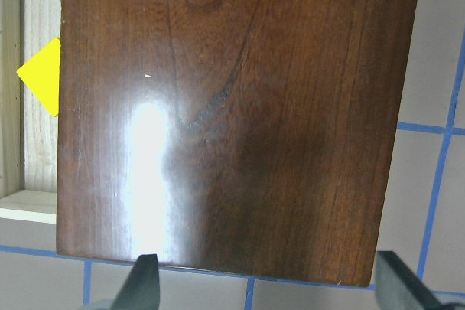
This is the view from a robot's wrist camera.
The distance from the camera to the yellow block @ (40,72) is 0.30 meters.
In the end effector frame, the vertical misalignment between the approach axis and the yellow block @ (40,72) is 0.09 meters up.
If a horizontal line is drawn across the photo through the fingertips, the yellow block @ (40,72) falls above it.
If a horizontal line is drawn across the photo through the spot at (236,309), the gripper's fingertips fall above it.
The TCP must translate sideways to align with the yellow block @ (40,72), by 0.18 meters left.
